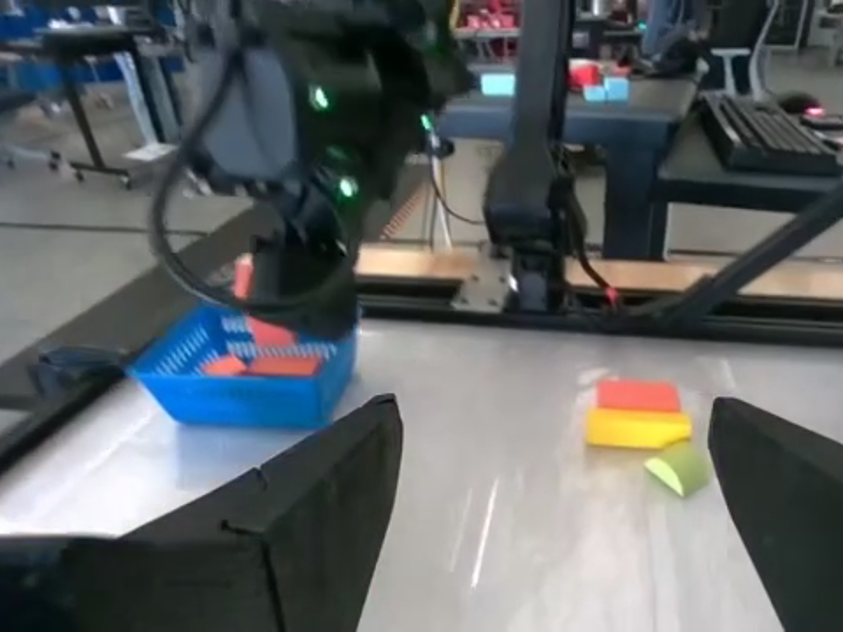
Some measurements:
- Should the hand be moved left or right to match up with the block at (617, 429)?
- right
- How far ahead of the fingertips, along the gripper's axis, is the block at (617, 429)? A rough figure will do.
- 0.28 m
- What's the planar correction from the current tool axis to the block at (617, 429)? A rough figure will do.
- right by 0.07 m, down by 0.17 m
